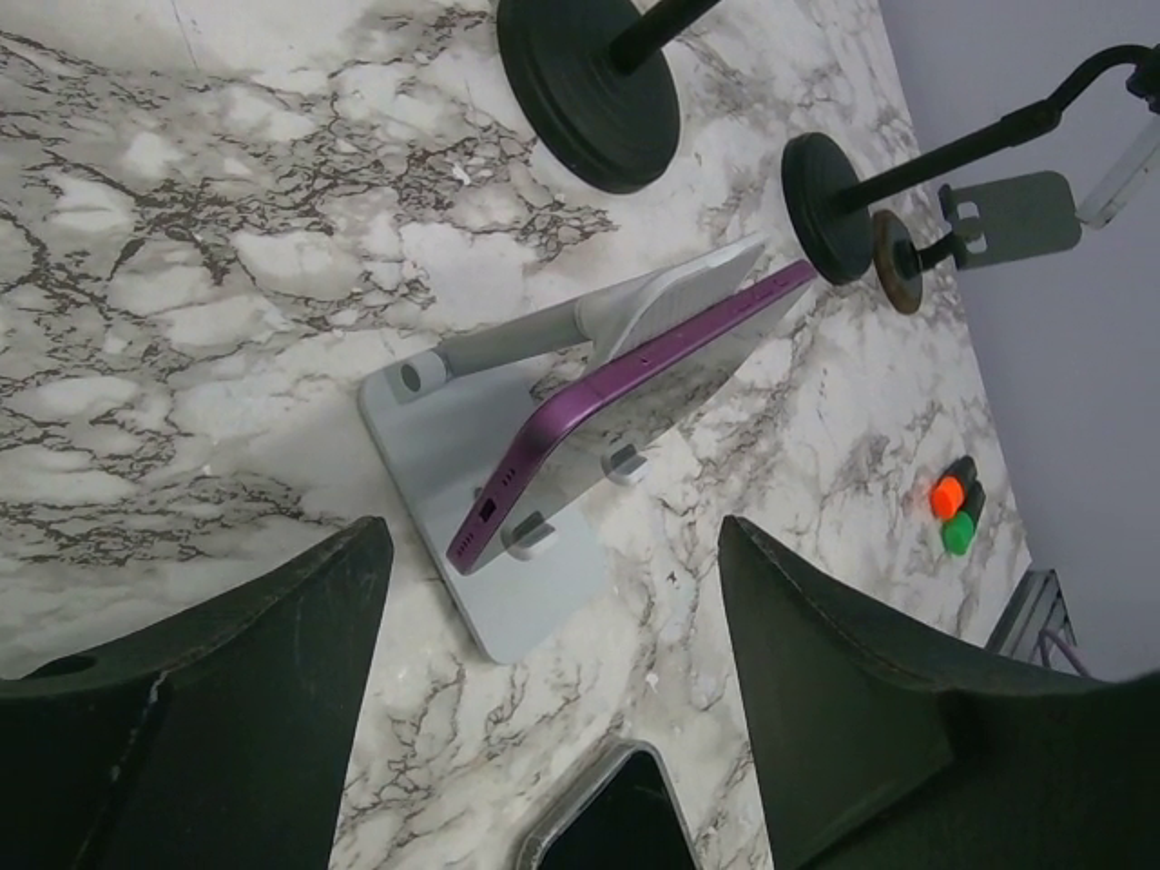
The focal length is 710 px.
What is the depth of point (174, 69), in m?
0.207
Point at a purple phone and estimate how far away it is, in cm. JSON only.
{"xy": [589, 426], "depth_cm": 15.4}
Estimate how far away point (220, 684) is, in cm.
7.9
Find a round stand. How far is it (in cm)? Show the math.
Position in the image: (836, 240)
Edges: (803, 135), (851, 279)
Span in the image = sqrt((851 - 803)**2 + (279 - 135)**2) = 152 px
Physical span ~ 10.7 cm
Distance from the camera = focal length * physical span / span in the image = 710 * 10.7 / 152 = 50.0 cm
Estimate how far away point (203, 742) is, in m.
0.076
